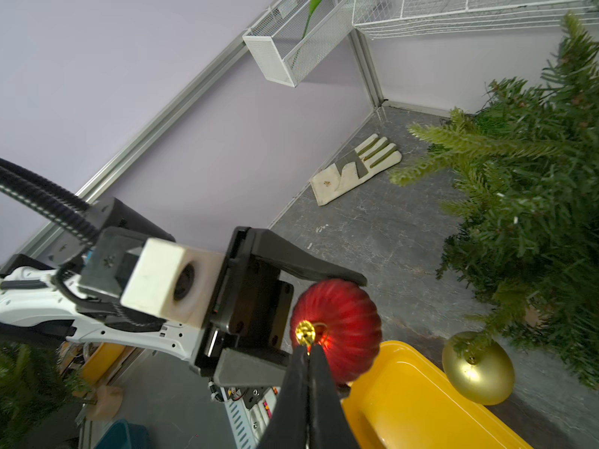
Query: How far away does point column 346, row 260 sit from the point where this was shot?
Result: 58.5 centimeters
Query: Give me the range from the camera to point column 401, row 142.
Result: 67.8 centimeters
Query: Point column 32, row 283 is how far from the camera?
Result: 29.5 centimeters
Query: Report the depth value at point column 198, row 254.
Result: 11.6 centimeters
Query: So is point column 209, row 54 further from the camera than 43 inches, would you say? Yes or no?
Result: no
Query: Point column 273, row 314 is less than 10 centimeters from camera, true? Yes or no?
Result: no
